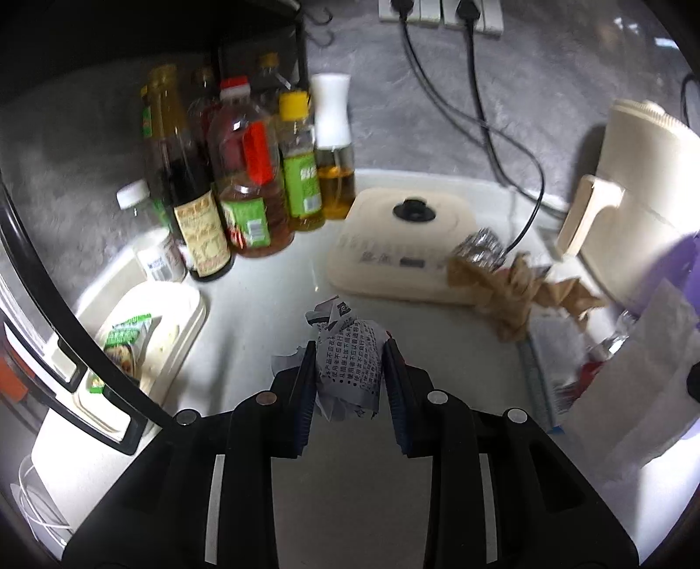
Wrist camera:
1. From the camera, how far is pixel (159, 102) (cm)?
about 16.6 centimeters
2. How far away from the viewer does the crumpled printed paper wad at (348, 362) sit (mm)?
about 102 millimeters
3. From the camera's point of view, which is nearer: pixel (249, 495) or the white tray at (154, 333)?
pixel (249, 495)
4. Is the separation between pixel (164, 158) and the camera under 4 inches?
no
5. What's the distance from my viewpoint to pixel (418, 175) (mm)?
about 392 millimeters
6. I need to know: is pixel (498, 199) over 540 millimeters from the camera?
no
